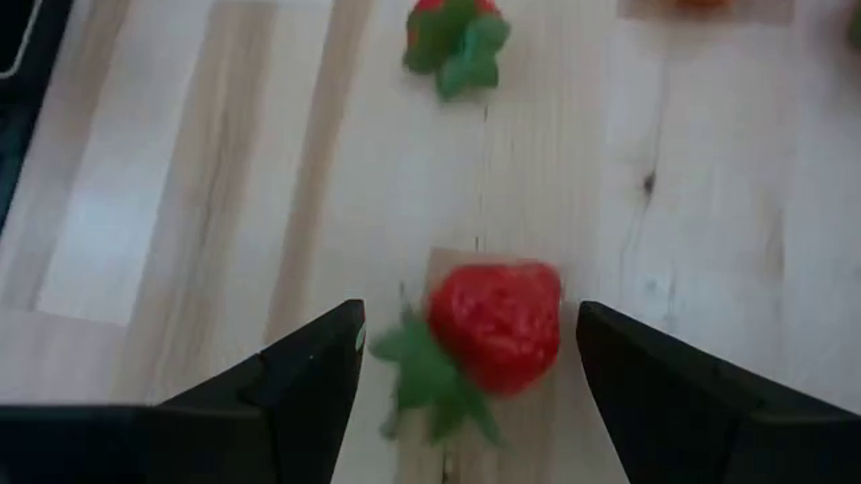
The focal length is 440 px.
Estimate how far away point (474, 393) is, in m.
0.10
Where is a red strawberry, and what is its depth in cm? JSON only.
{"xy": [494, 301], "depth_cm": 9.3}
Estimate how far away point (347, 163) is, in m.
0.13
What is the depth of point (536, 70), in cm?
12.7
